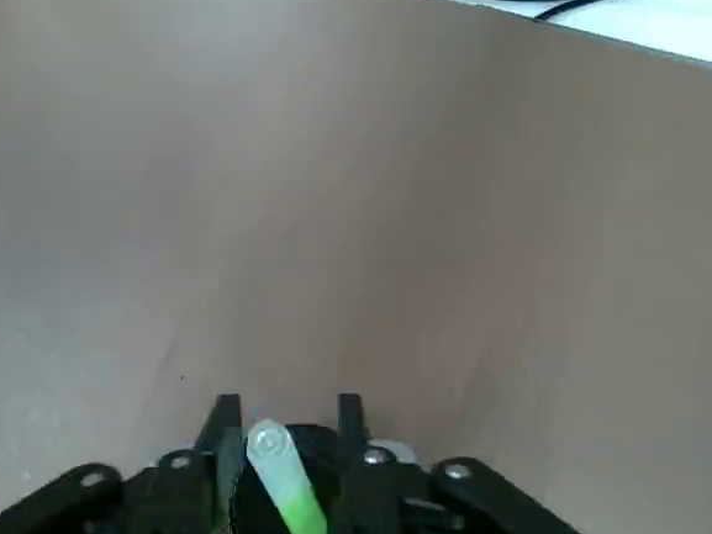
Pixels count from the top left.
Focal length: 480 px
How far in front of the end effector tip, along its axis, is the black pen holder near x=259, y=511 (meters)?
0.078 m
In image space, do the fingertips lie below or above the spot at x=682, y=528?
above
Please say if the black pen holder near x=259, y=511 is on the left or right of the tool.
left
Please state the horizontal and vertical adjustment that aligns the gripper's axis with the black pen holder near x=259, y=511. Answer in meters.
left by 0.022 m, down by 0.089 m
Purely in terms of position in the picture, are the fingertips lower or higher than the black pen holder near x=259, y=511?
higher
